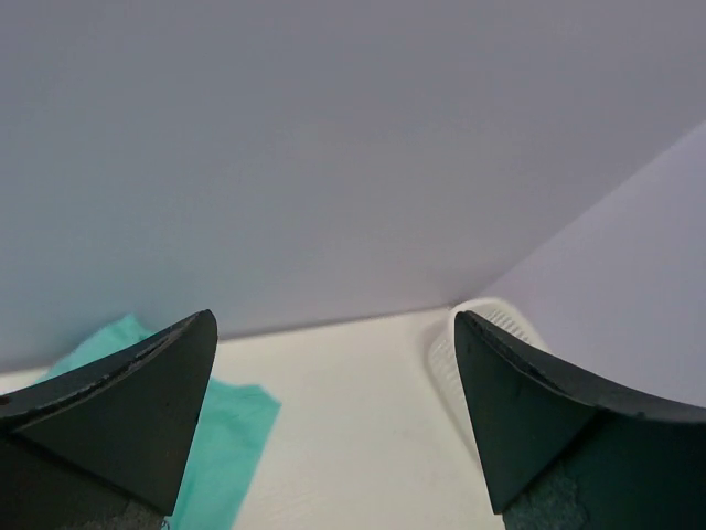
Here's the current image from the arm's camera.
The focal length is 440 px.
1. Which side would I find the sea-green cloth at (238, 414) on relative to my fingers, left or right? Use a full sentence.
With respect to the fingers, the sea-green cloth is located on the left.
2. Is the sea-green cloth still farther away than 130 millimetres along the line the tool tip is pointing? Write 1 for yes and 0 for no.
0
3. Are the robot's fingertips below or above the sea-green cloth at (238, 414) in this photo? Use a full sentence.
In the photo, the robot's fingertips are above the sea-green cloth at (238, 414).
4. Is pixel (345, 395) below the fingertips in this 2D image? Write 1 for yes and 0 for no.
1.
